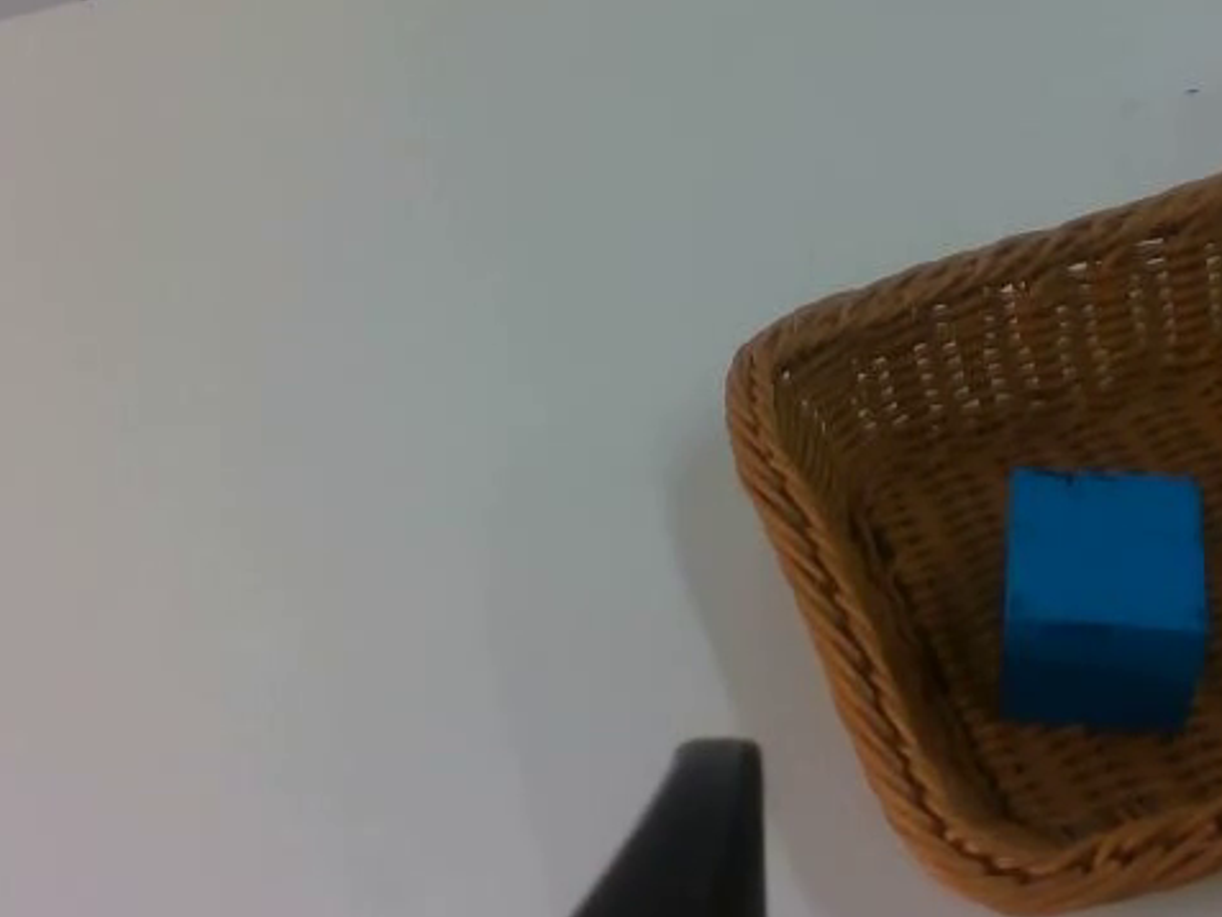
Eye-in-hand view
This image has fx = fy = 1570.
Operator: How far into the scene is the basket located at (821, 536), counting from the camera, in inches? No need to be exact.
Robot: 16
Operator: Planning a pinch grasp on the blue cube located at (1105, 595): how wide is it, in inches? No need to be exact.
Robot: 2
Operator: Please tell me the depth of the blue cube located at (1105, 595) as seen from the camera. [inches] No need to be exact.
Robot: 15
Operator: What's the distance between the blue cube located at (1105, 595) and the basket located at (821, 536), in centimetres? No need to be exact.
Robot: 7
